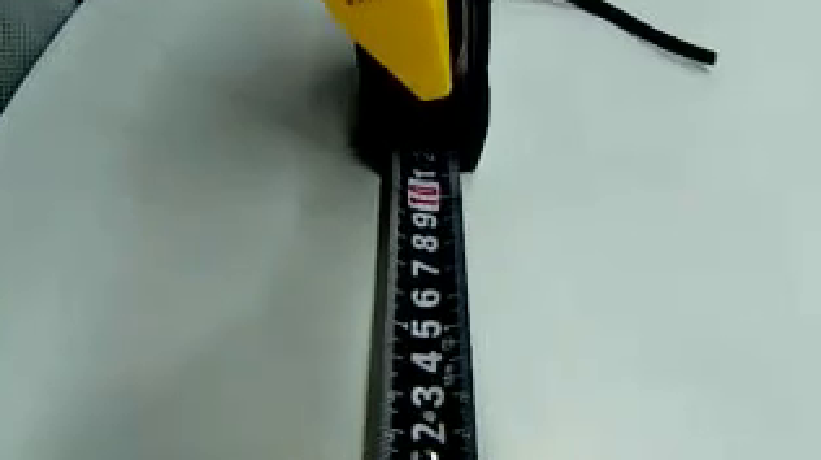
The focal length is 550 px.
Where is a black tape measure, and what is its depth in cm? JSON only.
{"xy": [424, 456], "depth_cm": 11.7}
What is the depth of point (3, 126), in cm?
21.7
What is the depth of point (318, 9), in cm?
27.4
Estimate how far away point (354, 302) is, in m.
0.165
